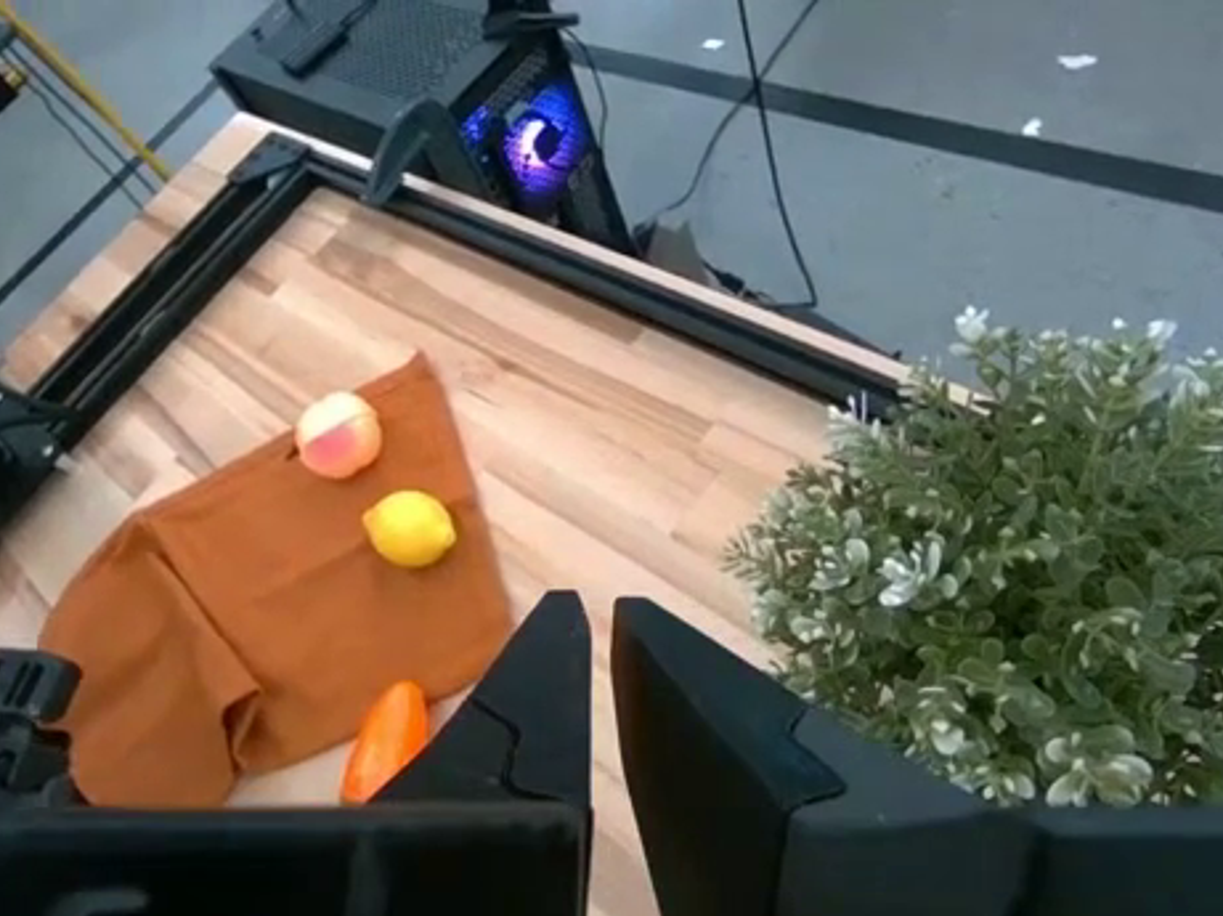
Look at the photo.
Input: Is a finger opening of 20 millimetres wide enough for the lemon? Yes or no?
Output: no
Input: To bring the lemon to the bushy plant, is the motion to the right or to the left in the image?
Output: right
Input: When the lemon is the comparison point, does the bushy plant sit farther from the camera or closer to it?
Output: closer
